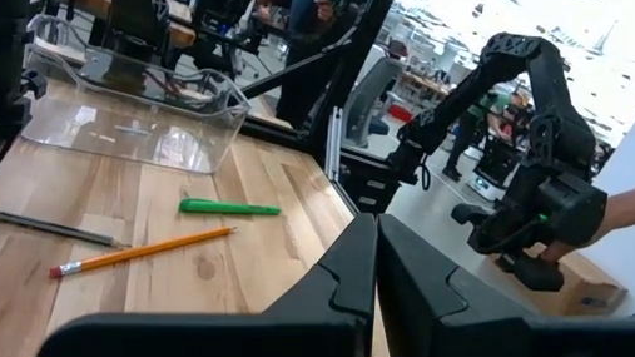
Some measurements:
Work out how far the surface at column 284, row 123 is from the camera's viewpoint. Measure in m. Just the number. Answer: 0.883
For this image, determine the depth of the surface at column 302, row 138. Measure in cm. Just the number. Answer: 83.6
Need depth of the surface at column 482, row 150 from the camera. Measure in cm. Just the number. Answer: 440.4
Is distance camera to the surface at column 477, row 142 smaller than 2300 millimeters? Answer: nope
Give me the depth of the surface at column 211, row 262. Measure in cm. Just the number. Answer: 40.6
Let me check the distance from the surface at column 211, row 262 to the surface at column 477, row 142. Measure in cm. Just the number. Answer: 444.6
